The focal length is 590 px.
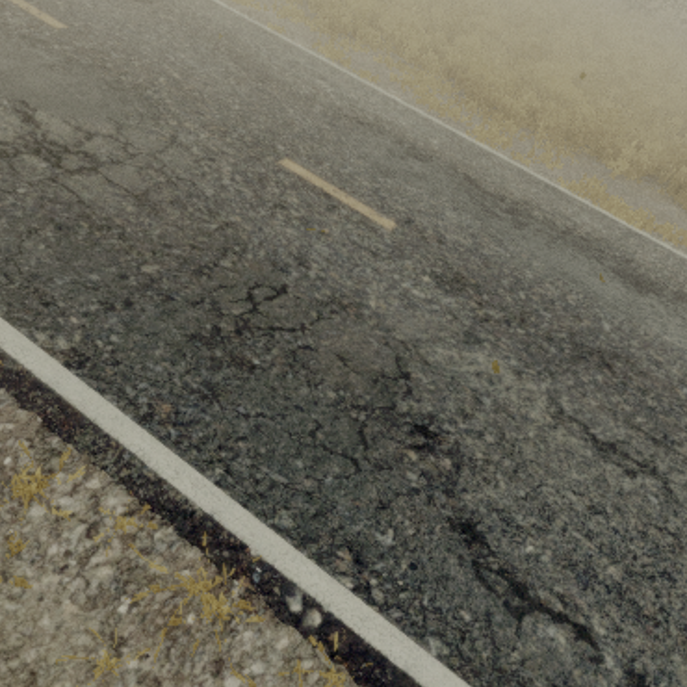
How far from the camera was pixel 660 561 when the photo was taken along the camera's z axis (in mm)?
4079

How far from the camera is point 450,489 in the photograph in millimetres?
4079

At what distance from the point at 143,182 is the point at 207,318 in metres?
1.86

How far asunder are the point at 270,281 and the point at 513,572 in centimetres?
300

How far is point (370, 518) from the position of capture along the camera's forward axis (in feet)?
12.4

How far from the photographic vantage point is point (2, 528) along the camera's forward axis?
3324 millimetres

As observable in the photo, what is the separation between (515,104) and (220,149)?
19.9 ft

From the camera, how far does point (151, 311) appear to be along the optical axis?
457 cm

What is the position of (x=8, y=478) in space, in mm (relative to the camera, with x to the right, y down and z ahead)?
(-1979, 805, 3517)

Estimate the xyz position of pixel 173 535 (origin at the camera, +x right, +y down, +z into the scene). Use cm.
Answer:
(-101, 115, 350)

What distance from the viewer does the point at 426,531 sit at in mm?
3797

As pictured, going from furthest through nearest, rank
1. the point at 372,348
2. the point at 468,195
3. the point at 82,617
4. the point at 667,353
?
the point at 468,195
the point at 667,353
the point at 372,348
the point at 82,617

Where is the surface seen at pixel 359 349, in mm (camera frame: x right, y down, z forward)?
(136, 64, 4833)

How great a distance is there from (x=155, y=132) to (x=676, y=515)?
6.06 m

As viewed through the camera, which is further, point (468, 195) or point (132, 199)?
point (468, 195)

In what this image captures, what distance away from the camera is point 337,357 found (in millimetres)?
4712

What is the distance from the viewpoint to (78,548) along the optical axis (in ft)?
11.0

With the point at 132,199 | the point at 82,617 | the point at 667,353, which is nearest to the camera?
the point at 82,617

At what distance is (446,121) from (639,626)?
26.9 ft

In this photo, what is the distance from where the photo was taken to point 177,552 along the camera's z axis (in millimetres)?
3437

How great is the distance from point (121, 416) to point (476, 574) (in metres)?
2.49

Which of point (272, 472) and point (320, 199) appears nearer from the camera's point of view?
point (272, 472)

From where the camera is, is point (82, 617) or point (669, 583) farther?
point (669, 583)
